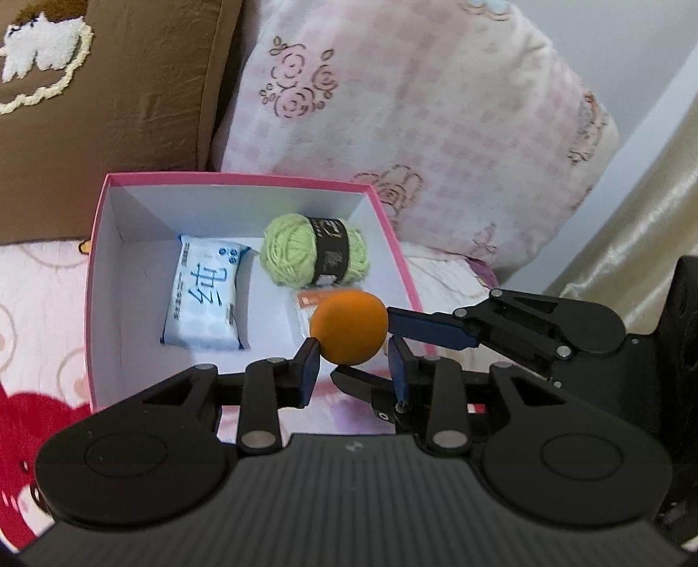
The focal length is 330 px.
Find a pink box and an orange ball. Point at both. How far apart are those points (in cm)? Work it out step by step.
Pink box: pixel (144, 211), depth ≈ 27.3 cm
Orange ball: pixel (350, 323), depth ≈ 15.6 cm
Gap in the image plane ≈ 22.6 cm
Depth gap = 27.3 − 15.6 = 11.7 cm
Total distance = √(gap in the image plane² + depth gap²) = √(22.6² + 11.7²) = 25.4 cm
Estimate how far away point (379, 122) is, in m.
0.310
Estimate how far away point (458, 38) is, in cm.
25.1
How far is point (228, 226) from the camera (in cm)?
34.2
